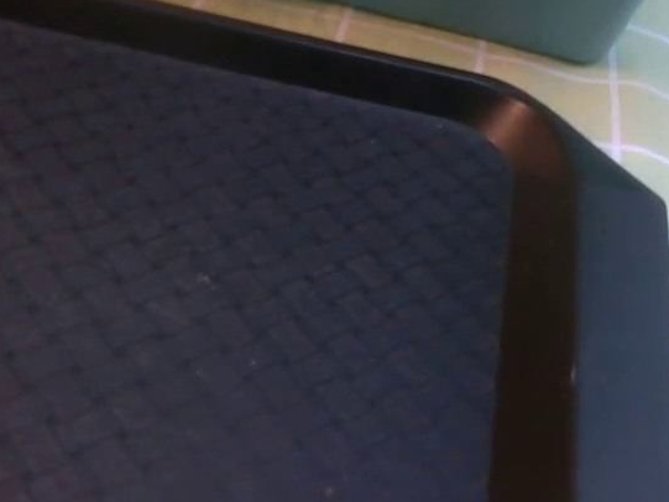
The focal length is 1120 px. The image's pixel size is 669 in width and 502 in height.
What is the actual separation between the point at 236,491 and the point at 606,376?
0.261 feet

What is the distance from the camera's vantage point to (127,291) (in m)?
0.270

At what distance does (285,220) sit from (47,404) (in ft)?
0.256

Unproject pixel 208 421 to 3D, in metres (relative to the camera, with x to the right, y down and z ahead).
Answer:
(-0.026, 0.036, 0.244)

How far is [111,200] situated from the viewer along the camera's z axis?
292 mm

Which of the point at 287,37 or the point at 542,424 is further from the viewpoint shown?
the point at 287,37

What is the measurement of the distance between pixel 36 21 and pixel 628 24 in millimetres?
198

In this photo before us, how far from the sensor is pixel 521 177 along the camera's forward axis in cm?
31.4

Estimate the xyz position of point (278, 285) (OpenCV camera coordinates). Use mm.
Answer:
(-13, 8, 275)

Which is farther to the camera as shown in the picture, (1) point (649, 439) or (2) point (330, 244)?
(2) point (330, 244)

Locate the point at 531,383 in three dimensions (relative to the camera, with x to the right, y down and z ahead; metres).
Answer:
(0.043, 0.030, 0.246)

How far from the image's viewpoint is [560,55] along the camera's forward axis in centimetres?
37.2

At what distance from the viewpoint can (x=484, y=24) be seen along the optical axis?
369 mm

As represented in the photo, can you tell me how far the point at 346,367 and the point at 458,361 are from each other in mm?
27

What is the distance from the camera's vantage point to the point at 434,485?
0.236m

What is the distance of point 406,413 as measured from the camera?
0.250 m

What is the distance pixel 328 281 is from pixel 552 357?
0.203 feet

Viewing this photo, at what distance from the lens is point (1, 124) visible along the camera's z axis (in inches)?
12.18

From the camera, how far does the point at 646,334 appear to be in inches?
9.53

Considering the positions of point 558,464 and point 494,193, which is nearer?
point 558,464

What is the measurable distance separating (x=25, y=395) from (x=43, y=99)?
103 mm

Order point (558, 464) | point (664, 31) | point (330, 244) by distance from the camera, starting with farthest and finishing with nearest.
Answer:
point (664, 31), point (330, 244), point (558, 464)

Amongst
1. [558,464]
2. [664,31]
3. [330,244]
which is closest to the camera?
[558,464]
